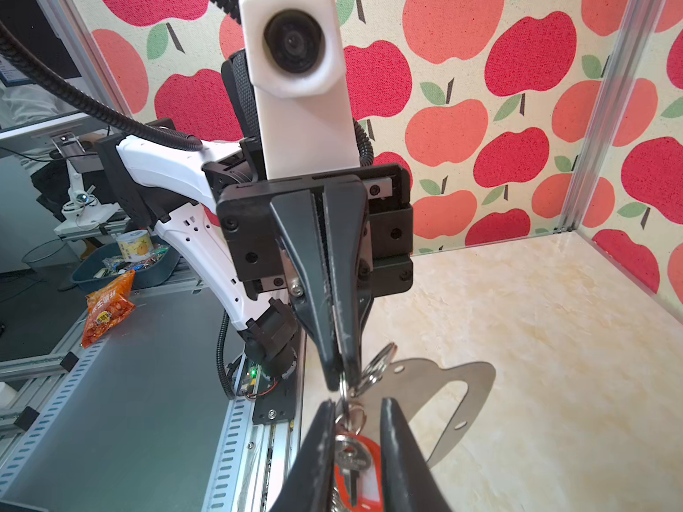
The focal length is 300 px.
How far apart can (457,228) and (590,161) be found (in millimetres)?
339

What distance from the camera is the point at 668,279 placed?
1.835ft

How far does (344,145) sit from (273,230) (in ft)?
0.190

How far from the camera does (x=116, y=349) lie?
0.688 meters

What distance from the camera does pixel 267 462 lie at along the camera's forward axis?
1.534 feet

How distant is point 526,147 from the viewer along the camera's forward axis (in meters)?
0.679

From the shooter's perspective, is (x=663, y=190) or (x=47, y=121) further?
(x=47, y=121)

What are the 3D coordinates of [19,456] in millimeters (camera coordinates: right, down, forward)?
(-541, 316, 542)

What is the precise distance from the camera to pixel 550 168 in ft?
2.338

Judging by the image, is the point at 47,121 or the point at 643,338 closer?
the point at 643,338

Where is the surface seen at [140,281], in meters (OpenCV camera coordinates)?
(-0.533, 0.062, 0.823)

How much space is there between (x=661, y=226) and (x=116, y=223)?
1561 millimetres

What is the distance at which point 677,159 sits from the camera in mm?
511

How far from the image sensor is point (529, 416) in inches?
17.65

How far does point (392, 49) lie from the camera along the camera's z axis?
0.559 m

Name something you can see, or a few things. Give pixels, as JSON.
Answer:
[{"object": "red-tagged key", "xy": [357, 470]}]

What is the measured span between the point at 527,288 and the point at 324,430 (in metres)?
0.690

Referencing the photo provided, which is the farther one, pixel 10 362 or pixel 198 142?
pixel 10 362
